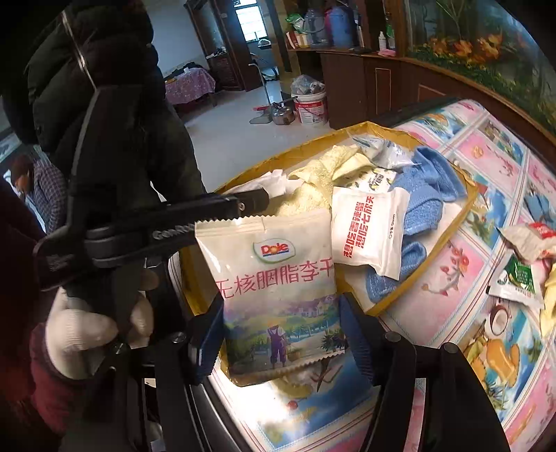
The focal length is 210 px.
**Question:** I'd like the distance from the camera to the surface at (297, 81). [millimetres]
**Answer:** 1497

**Question:** Say which is more distant from the camera: the surface at (331, 352) or the surface at (236, 99).
**Answer:** surface at (236, 99)

**Question:** Measured from the camera, is the surface at (277, 95) farther than the surface at (432, 264)? Reply YES or NO.
**Answer:** YES

**Question:** From the viewpoint of this shot, is the surface at (318, 200) under 80 millimeters away? Reply YES or NO.
**Answer:** NO

**Question:** depth from camera for the surface at (333, 188)
[millimetres]
**Answer:** 188

**Question:** how far the surface at (318, 200) from the surface at (277, 95)
[millimetres]
**Answer:** 2919

